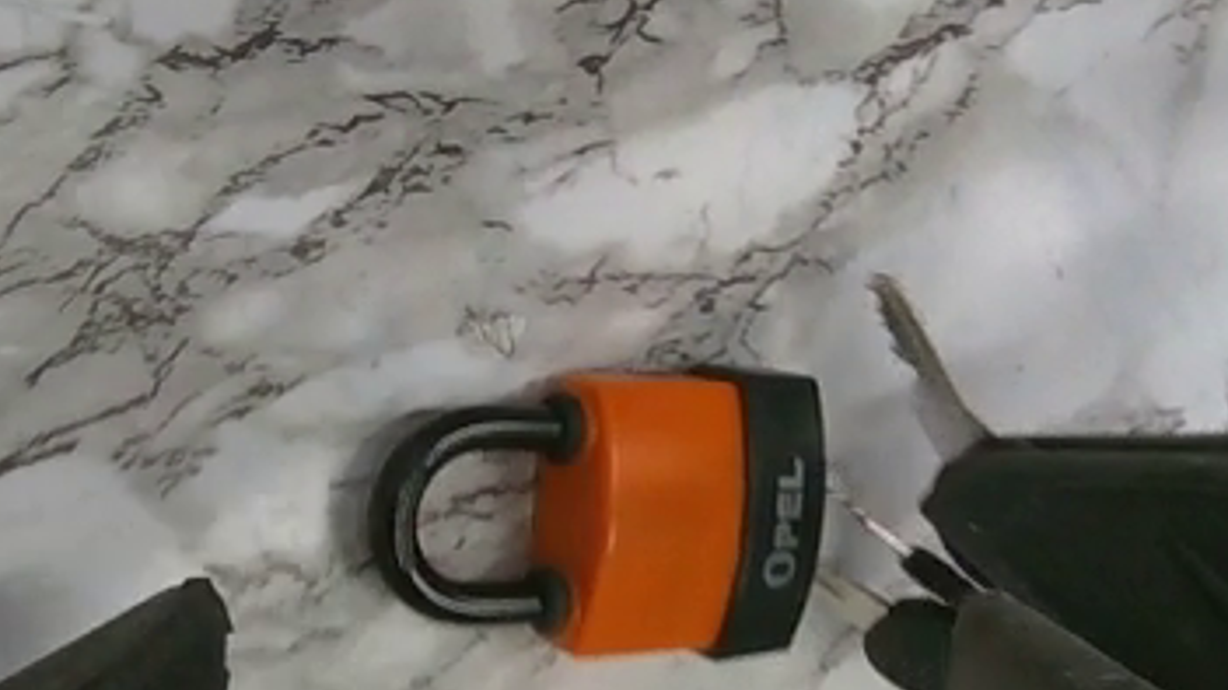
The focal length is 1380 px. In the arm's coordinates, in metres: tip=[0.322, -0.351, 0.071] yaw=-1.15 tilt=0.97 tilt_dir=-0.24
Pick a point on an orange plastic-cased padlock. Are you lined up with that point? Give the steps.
Orange plastic-cased padlock: at (680, 481)
Going straight down, the gripper lands at: (354, 549)
Offset right in the picture ~ 0.045 m
Offset up in the picture ~ 0.006 m
Picture right, in the arm's axes = (cos(yaw), sin(yaw)) = (cos(-1.15), sin(-1.15)) = (0.408, -0.913)
Picture up, in the arm's axes = (-sin(yaw), cos(yaw)) = (0.913, 0.408)
Move = offset right * picture right + offset up * picture up = 0.045 * (0.408, -0.913) + 0.006 * (0.913, 0.408) = (0.024, -0.039) m
Goal = tip + move = (0.322, -0.351) + (0.024, -0.039) = (0.346, -0.390) m
Length of the move = sqrt(0.024**2 + (-0.039)**2) = 0.046 m
Lined up (within 0.02 m)? 0.046 >= 0.02, so no
